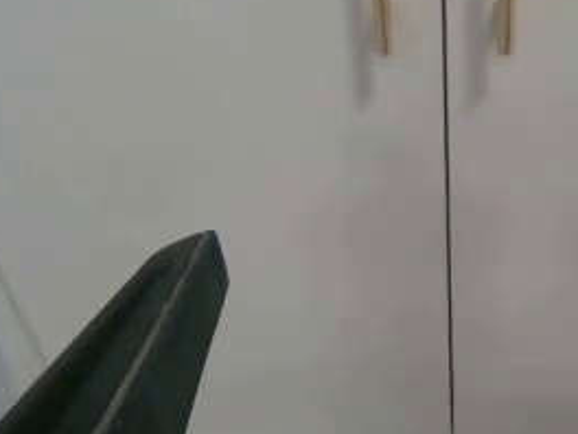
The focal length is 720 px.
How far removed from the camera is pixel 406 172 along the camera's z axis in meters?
0.56

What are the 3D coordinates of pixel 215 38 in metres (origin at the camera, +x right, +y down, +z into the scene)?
(-0.048, -0.123, 0.530)

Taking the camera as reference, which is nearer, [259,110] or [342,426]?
[259,110]

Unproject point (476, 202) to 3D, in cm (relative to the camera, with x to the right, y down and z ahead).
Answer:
(15.0, -1.2, 56.3)

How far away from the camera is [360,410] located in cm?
73.1

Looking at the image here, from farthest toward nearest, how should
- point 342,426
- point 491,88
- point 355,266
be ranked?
1. point 342,426
2. point 355,266
3. point 491,88

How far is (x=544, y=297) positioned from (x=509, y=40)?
248 mm

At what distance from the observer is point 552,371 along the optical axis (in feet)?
2.15

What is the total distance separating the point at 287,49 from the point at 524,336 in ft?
1.09

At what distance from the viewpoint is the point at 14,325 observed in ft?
2.41

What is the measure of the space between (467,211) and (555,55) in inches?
5.67

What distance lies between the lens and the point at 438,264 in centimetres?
60.4

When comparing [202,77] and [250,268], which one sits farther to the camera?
[250,268]

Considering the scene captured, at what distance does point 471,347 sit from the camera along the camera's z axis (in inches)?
25.74

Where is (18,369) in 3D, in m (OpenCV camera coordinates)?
(-0.266, 0.155, 0.768)

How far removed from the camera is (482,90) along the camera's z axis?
0.51 meters

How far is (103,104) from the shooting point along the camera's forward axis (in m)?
0.58

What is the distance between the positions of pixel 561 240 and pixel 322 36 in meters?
0.25

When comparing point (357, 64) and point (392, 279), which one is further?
point (392, 279)

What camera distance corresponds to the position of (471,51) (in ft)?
1.63

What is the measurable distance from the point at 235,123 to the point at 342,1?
0.417ft

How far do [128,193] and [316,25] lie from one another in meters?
0.22

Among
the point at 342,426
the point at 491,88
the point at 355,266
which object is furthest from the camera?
the point at 342,426
